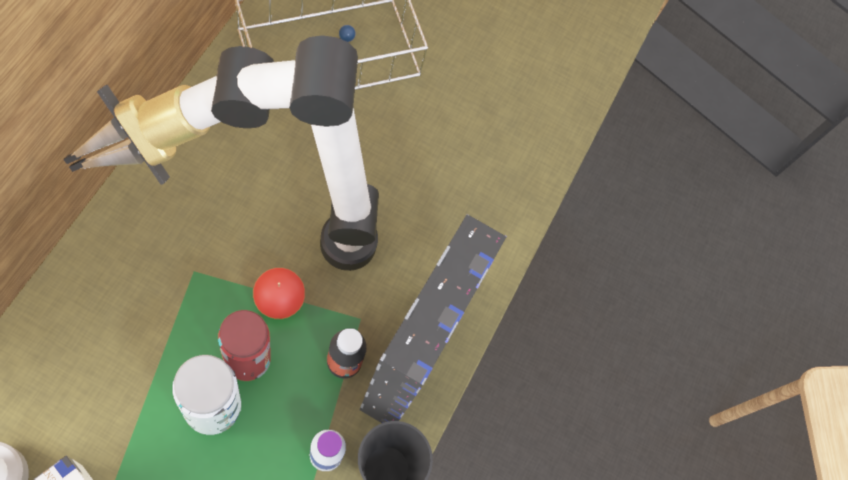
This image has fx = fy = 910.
From the viewpoint of this photo, the bottle @ [346, 353] is 1.13 m away.
The jar @ [245, 344] sits 1.09 m from the camera.
The jar @ [245, 344] and the bottle @ [346, 353] sit about 0.13 m from each other.
Out of the spot at [89, 245] and the spot at [750, 307], the one further from the camera is the spot at [750, 307].
